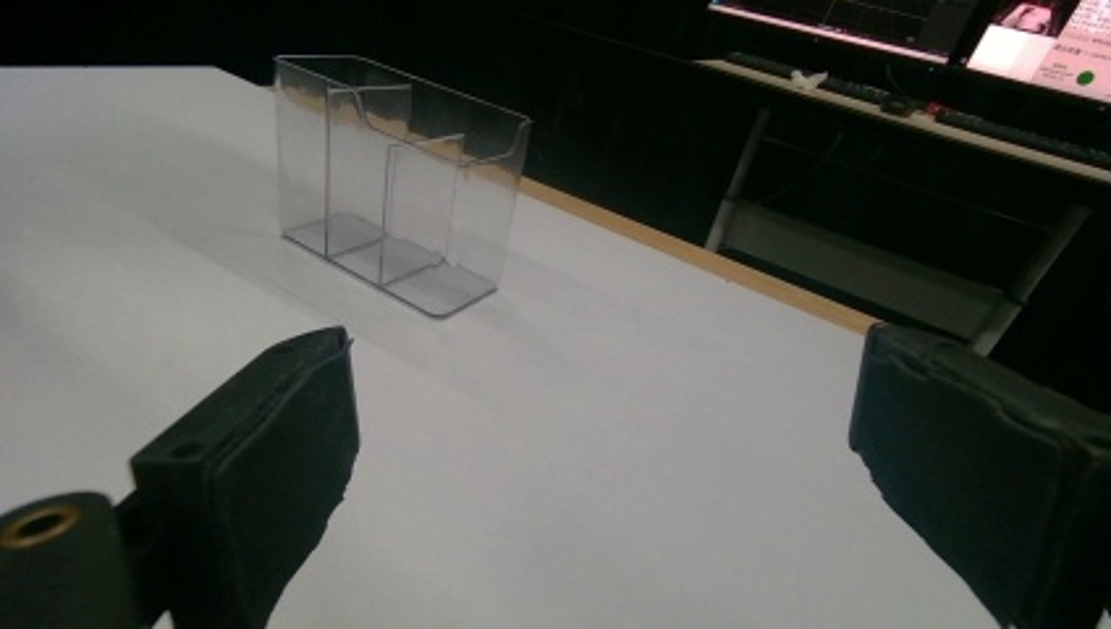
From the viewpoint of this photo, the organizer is 26.6 cm away.
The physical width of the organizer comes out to 13.1 cm.
